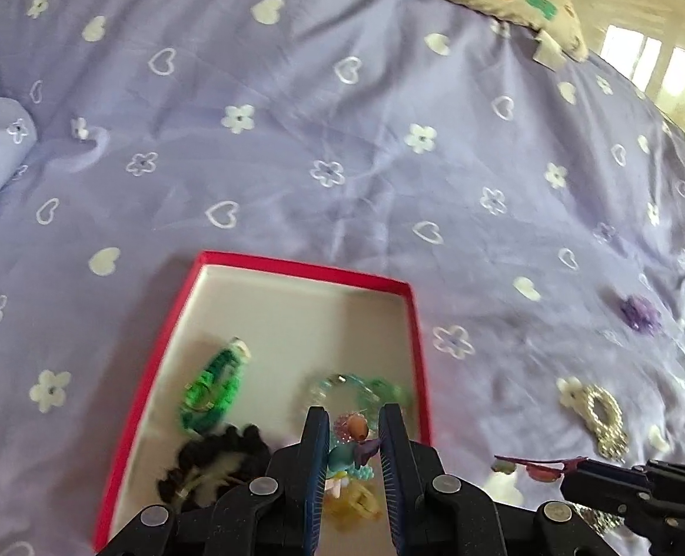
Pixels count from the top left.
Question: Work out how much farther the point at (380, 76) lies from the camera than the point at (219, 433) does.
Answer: 192 mm

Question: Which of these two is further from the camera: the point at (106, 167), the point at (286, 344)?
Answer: The point at (106, 167)

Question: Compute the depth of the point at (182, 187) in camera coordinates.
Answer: 401 mm

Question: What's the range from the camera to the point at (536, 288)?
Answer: 418 mm

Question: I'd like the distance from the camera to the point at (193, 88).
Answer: 396 mm

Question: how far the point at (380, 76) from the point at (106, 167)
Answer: 376 mm

